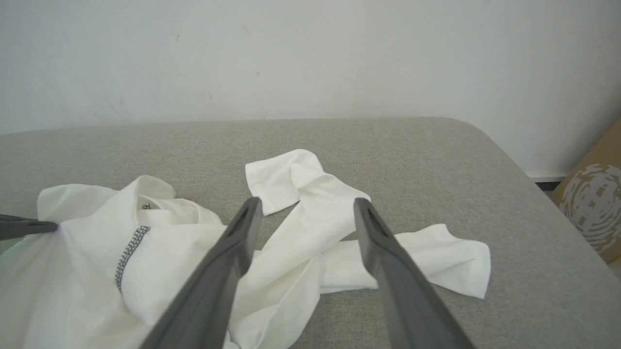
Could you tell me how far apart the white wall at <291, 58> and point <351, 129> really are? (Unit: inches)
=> 8.6 inches
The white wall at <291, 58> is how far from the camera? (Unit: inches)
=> 20.0 inches
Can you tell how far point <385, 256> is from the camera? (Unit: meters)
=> 0.079 meters
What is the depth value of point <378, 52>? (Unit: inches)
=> 19.6 inches
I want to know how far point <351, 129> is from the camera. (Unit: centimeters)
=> 42.5 centimeters
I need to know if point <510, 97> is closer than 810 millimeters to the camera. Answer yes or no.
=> yes
